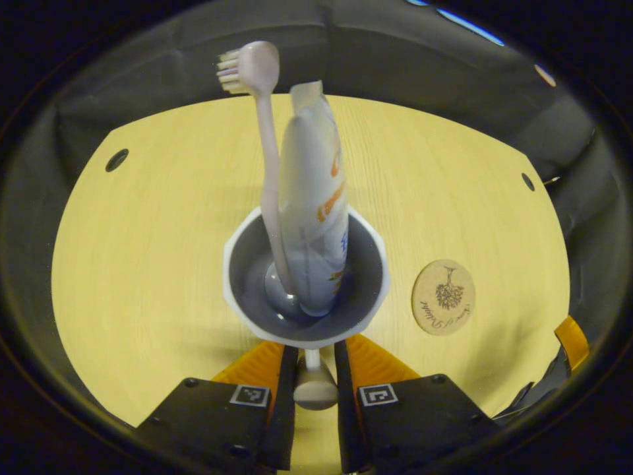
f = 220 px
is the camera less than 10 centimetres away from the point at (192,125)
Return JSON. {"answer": false}
